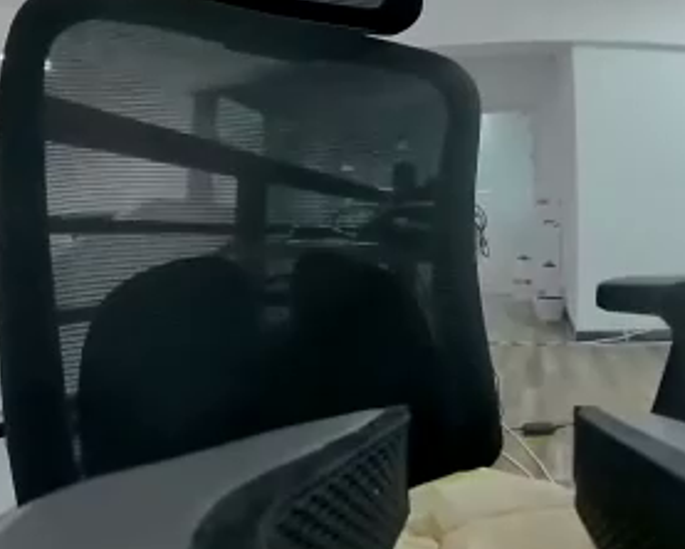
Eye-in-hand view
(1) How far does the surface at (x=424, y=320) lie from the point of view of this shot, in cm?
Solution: 38.8 cm
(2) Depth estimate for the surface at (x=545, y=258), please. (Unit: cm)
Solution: 309.6 cm
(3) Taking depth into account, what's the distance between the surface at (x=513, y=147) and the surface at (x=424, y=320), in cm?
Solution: 423.4 cm
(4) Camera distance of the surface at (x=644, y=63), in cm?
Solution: 164.9 cm
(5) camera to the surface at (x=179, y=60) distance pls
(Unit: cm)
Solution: 36.9 cm
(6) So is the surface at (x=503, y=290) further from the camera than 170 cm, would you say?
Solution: Yes
